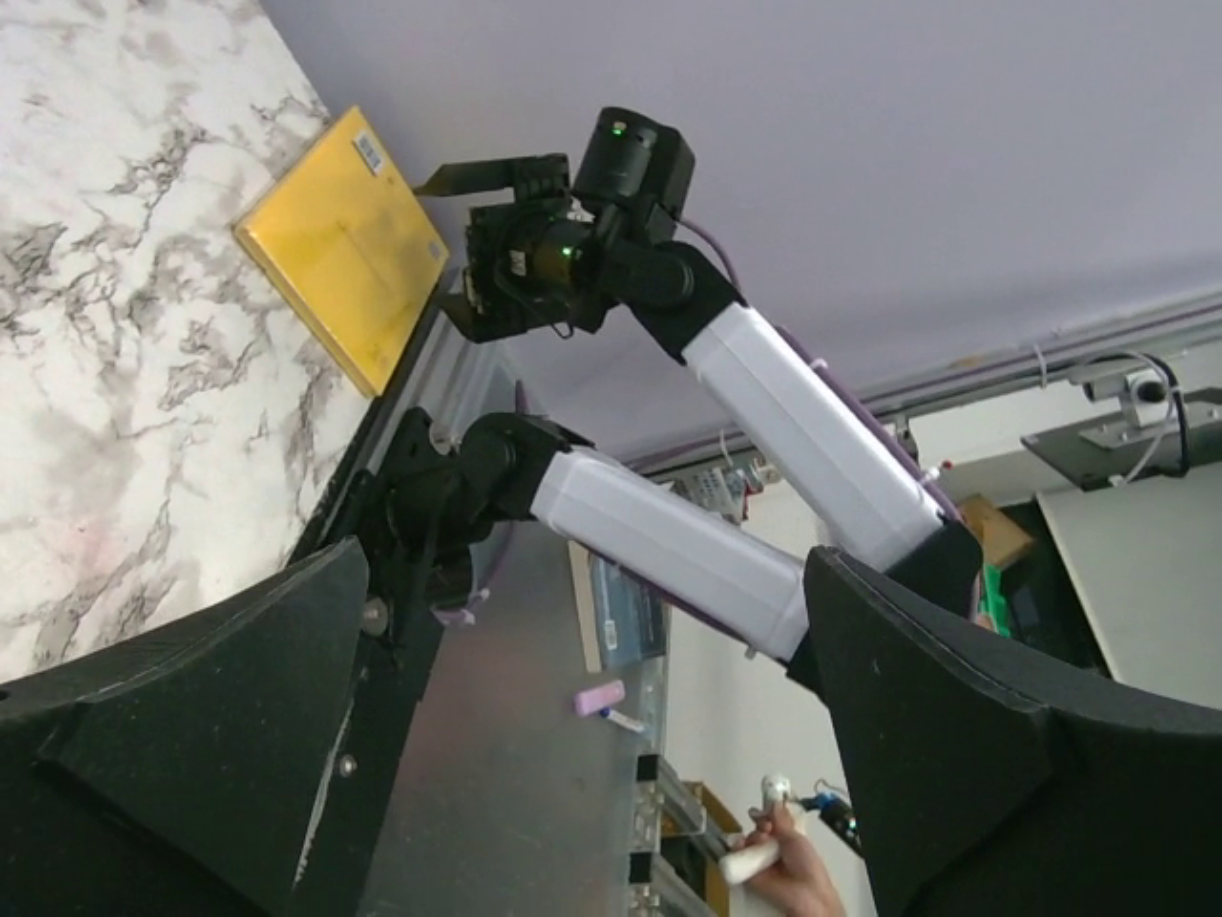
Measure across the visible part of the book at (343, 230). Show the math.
Actual span ≈ 14.9 cm
Opposite edges: (293, 168), (416, 321)
Span in the image = √((416 − 293)² + (321 − 168)²) = 196 px
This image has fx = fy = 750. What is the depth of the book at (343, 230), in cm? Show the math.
Depth = focal length × actual span / span in the image = 750 × 14.9 / 196 = 57.0 cm
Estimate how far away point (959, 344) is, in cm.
77.1
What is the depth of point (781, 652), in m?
0.44
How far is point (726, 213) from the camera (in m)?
0.69
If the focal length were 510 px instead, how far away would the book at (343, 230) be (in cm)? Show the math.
Depth = focal length × actual span / span in the image = 510 × 14.9 / 196 = 38.8 cm
